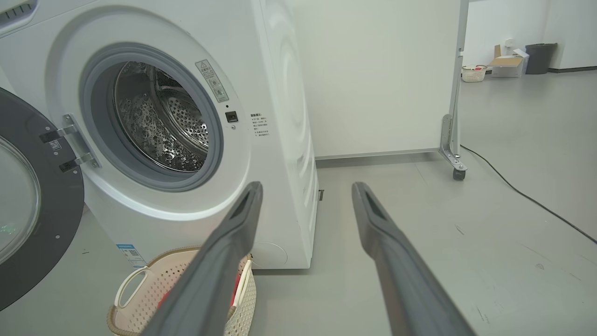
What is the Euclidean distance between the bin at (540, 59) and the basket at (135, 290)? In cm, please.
As the crow flies, the bin at (540, 59) to the basket at (135, 290) is 331.8 centimeters.
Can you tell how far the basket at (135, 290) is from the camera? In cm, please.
The camera sees the basket at (135, 290) at a depth of 49.2 centimeters.
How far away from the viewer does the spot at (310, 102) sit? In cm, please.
In this image, the depth of the spot at (310, 102) is roughly 94.0 centimeters.
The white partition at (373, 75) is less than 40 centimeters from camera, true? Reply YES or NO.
NO
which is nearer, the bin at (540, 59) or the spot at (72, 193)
From the camera's viewpoint, the closer of the bin at (540, 59) and the spot at (72, 193) is the spot at (72, 193).
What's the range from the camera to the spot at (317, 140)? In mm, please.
The spot at (317, 140) is at a depth of 1019 millimeters.
